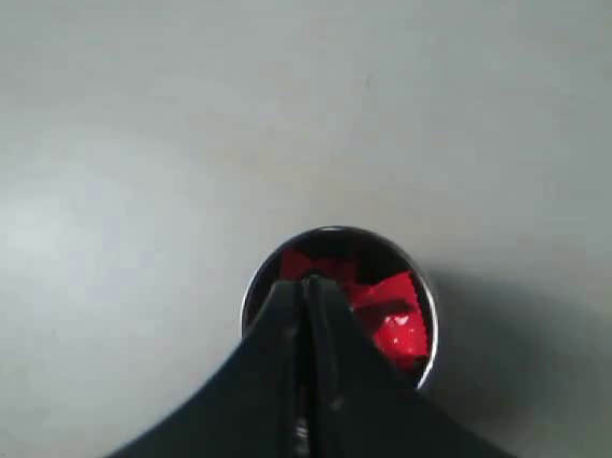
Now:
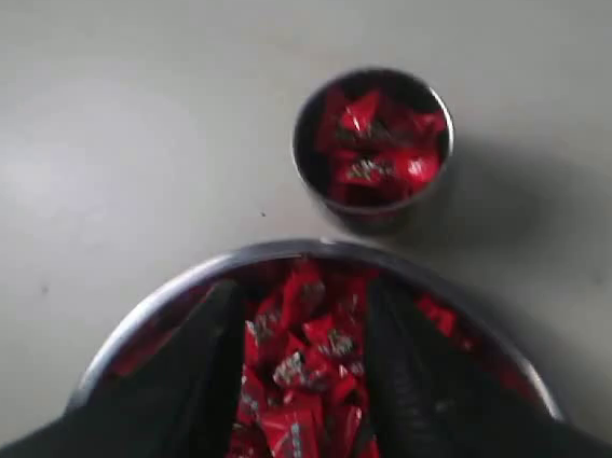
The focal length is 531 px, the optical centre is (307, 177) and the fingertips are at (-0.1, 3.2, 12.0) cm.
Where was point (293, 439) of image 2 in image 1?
out of view
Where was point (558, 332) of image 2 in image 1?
out of view
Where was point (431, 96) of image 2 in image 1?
[399, 258]
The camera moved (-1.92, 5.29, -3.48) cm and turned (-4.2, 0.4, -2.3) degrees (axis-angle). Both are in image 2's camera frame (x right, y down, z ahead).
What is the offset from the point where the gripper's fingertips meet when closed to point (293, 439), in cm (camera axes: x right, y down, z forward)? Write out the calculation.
Same point in image 1: out of view, so can't triangulate
Depth by eye ≈ 23.8 cm
Right of the camera = (x − centre x) × depth ÷ focal length = (293 − 307) × 23.8 ÷ 531 = -0.6 cm
Down from the camera = (y − centre y) × depth ÷ focal length = (439 − 177) × 23.8 ÷ 531 = 11.7 cm
Offset = (right, down, depth) − fingertips = (-0.6, 11.7, 23.8) − (-0.1, 3.2, 12.0) = (-0.5, 8.5, 11.8) cm
Between the fingers? no
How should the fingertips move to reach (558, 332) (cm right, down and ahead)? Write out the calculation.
Same point in image 1: out of view, so can't triangulate
Depth by eye ≈ 25.0 cm
Right of the camera ≈ 11.7 cm
Down from the camera ≈ 7.2 cm
Offset = (right, down, depth) − fingertips = (11.7, 7.2, 25.0) − (-0.1, 3.2, 12.0) = (11.8, 4.0, 13.0) cm
Between the fingers? no
